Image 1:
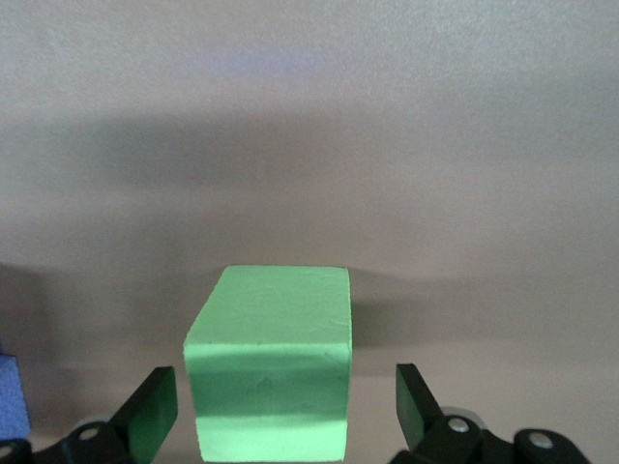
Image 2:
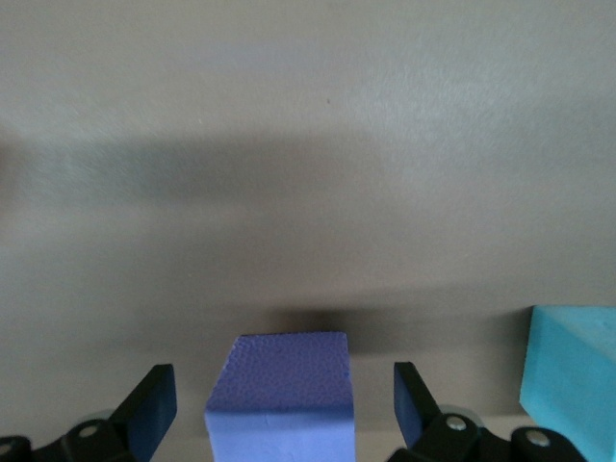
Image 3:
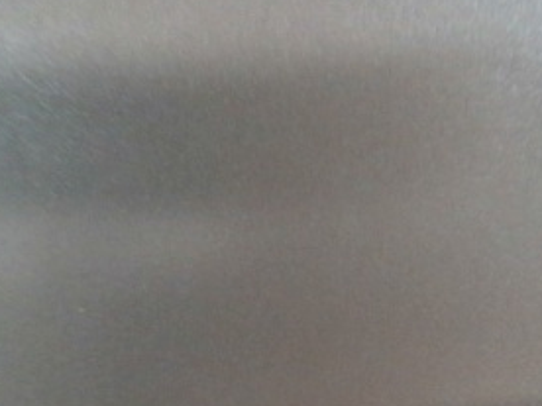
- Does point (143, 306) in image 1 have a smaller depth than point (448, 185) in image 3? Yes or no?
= No.
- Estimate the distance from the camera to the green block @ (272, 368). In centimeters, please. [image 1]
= 12.5
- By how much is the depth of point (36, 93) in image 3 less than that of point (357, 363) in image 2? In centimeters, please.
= 2.8
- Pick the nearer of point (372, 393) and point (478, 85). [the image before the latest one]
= point (478, 85)
